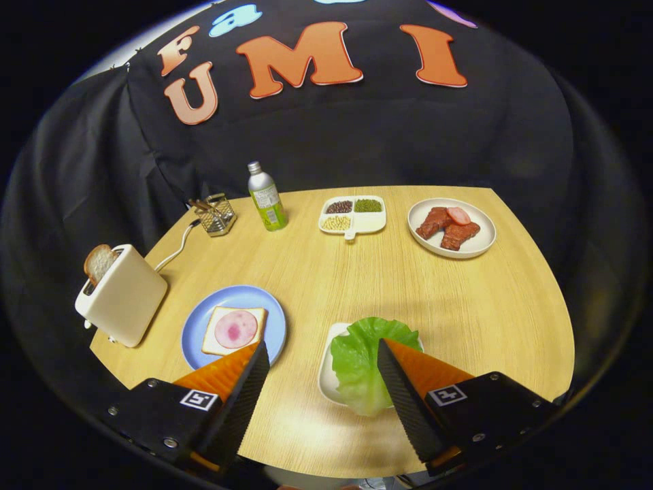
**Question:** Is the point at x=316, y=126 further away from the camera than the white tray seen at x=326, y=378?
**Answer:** Yes

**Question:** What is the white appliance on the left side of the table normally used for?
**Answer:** Toasting bread

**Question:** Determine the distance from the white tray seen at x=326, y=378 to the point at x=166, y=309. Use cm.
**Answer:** 40.2

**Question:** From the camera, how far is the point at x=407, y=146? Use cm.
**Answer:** 56.0

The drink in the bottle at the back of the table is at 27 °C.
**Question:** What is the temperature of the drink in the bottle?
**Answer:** 27 °C

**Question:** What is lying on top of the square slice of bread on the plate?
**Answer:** A round pink slice, like ham

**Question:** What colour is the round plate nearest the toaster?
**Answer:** Blue

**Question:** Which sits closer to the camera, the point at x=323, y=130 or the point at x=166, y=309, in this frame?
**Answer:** point at x=166, y=309

